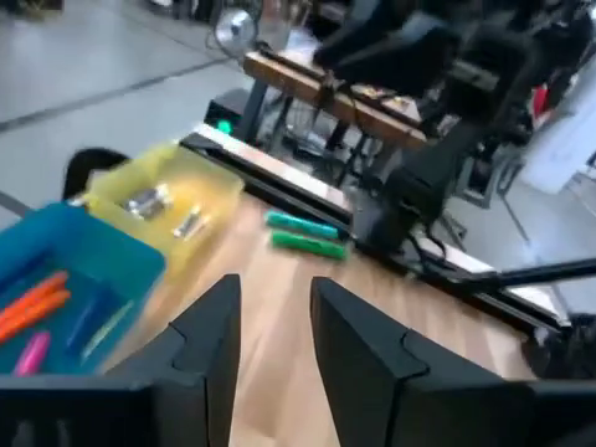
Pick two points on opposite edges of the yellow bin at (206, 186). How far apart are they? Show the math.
True size: about 13.8 cm
Edge pixels: (125, 164), (213, 233)
Apparent size = sqrt((213 - 125)^2 + (233 - 164)^2) = 112 px
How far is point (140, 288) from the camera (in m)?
0.391
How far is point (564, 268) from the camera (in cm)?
58.1
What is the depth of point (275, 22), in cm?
508.9
